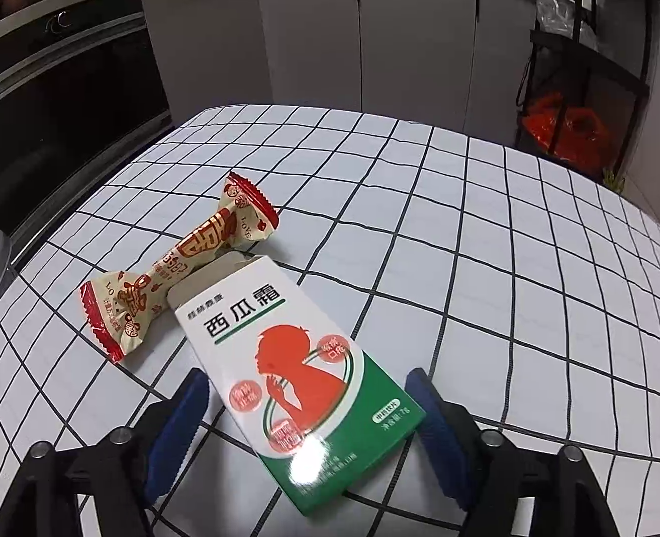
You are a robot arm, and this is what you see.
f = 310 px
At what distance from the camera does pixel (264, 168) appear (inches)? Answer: about 10.0 inches
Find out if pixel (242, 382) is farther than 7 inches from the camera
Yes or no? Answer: no
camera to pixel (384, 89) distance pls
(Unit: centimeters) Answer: about 90.6 centimeters
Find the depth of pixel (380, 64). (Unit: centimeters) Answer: about 84.2 centimeters
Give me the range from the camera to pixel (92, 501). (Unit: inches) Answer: about 3.1 inches
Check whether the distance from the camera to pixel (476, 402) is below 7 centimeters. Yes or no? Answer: no
